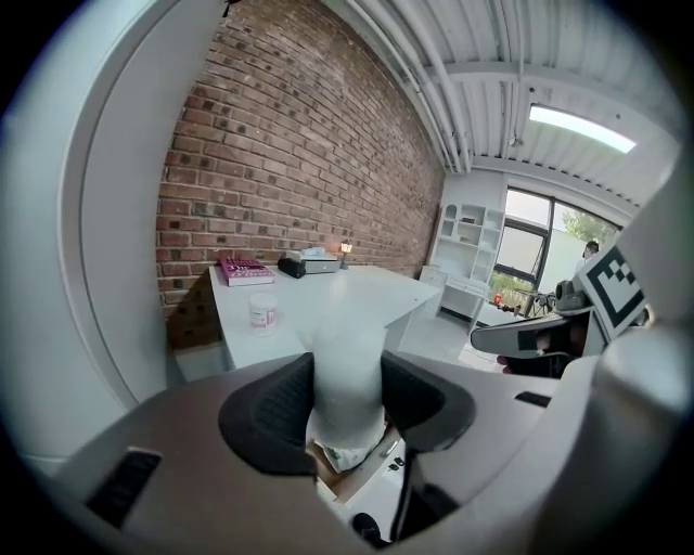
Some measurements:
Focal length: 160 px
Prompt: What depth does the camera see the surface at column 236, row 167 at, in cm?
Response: Somewhere near 50.4 centimeters.

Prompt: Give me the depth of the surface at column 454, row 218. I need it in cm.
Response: Its depth is about 235.4 centimeters.

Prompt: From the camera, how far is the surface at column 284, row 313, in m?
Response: 0.384 meters from the camera.

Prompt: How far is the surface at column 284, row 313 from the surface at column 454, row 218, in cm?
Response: Around 294.8 centimeters, point to point.

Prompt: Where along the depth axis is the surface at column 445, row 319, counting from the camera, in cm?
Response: Somewhere near 246.1 centimeters.

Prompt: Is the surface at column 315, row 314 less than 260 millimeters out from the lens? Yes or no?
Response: no

